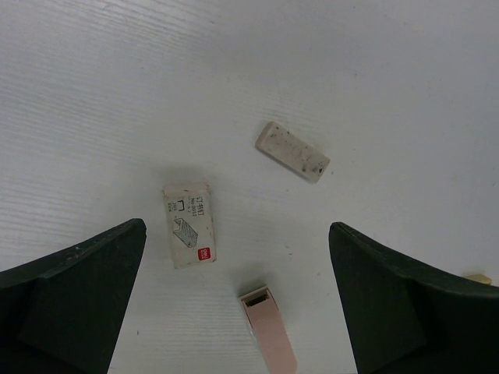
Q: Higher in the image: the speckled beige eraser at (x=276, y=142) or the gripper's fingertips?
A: the speckled beige eraser at (x=276, y=142)
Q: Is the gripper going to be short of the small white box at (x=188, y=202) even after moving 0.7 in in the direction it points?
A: yep
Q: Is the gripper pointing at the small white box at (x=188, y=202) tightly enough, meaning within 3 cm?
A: nope
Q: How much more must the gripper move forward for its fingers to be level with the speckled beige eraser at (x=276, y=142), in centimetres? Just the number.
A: 7.6
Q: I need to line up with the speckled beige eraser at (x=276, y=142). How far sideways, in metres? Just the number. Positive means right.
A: +0.025
